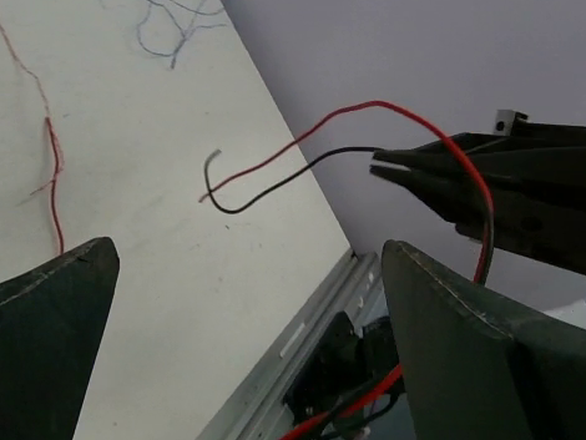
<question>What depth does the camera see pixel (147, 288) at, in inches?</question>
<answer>Around 19.3 inches</answer>
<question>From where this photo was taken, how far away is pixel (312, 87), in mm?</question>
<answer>Around 841 millimetres</answer>
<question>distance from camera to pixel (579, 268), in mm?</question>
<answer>Around 236 millimetres</answer>
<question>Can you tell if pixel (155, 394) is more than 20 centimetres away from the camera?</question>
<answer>Yes</answer>
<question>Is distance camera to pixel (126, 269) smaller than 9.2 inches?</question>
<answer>No</answer>
